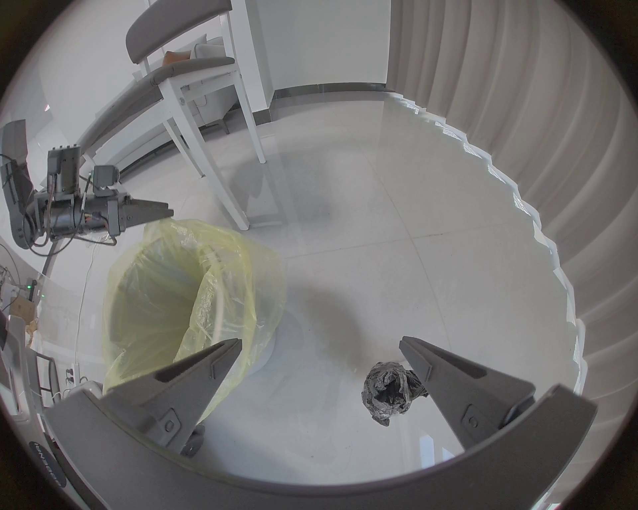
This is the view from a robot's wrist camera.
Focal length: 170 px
What is the true 3D distance from point <284, 184> to point <299, 344>? Report lengths in cm. No need to be exact. 52 centimeters
the depth at point <275, 210>? Report lengths in cm. No need to be exact. 53 centimeters
Out of point <460, 245> and point <299, 344>, which one is the farther away? point <460, 245>
If I'm looking through this camera, how far away is point <399, 401>? Report lengths in cm. No need to be exact. 17 centimeters
Next: point <389, 150> or point <321, 356>, which is closer to the camera? point <321, 356>
please estimate depth for point <284, 184>
Report lengths in cm. No need to be exact. 59 centimeters
